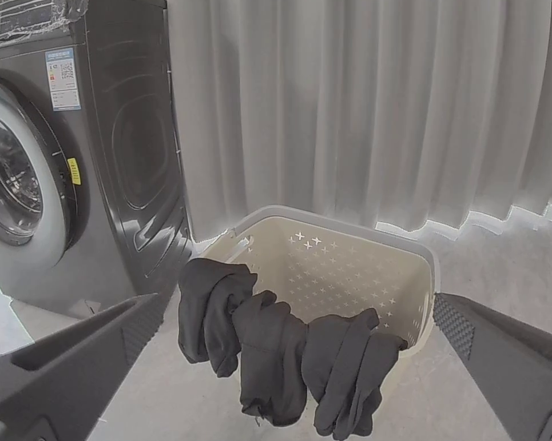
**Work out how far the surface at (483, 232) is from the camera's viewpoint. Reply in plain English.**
Estimated at 1064 millimeters.

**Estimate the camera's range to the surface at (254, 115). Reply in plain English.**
The surface at (254, 115) sits about 863 millimeters away.

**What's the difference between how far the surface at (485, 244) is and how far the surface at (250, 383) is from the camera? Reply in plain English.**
Close to 581 millimeters.

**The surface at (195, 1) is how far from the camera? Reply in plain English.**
It's roughly 694 millimeters from the lens.

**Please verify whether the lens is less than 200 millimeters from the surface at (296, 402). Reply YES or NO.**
NO.

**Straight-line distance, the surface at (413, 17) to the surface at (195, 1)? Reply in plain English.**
roughly 671 millimeters

